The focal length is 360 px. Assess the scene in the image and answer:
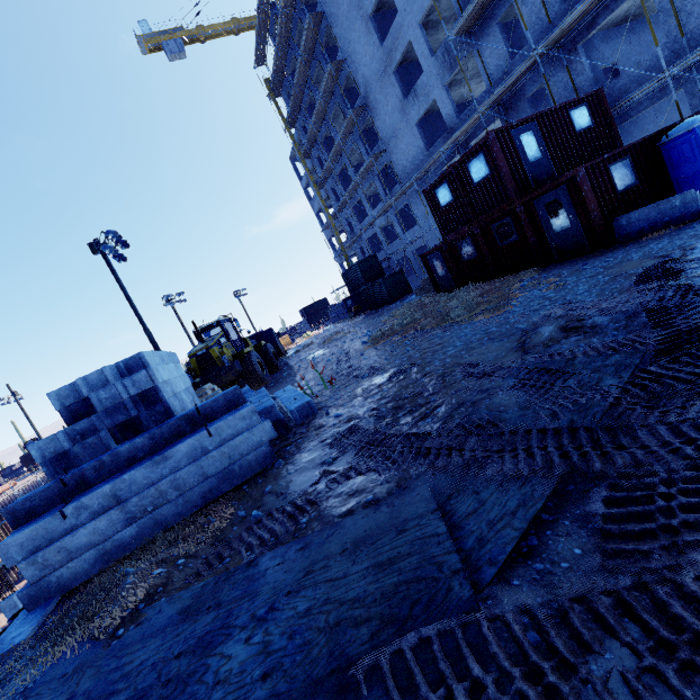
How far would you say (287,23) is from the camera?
34370mm

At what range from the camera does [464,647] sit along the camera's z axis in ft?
6.65

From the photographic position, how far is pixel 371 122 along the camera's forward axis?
31.4m

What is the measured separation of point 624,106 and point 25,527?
23.4 m

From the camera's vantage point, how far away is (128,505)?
5.83m

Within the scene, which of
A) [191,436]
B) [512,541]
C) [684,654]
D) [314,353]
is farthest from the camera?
[314,353]

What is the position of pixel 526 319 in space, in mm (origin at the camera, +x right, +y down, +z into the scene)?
(3871, -674, 7876)

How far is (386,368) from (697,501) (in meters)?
7.47

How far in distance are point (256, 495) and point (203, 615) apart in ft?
7.22

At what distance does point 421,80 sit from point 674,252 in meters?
23.6

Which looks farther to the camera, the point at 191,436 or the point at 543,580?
the point at 191,436

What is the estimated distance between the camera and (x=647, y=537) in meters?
2.23

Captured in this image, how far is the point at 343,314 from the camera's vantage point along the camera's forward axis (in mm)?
48044

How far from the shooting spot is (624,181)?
11.1m

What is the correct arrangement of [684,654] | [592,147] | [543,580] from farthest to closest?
[592,147] → [543,580] → [684,654]

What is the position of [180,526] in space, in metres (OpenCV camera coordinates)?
(-2.65, 2.77, 5.69)

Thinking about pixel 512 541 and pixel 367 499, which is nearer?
pixel 512 541

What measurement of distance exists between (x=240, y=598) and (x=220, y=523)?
7.12 ft

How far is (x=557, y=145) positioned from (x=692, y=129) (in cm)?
404

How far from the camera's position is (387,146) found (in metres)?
31.1

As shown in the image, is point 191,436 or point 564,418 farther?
point 191,436

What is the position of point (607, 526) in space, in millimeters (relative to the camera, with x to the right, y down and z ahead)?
(1710, 1172, 2387)

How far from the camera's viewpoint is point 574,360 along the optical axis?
16.3ft
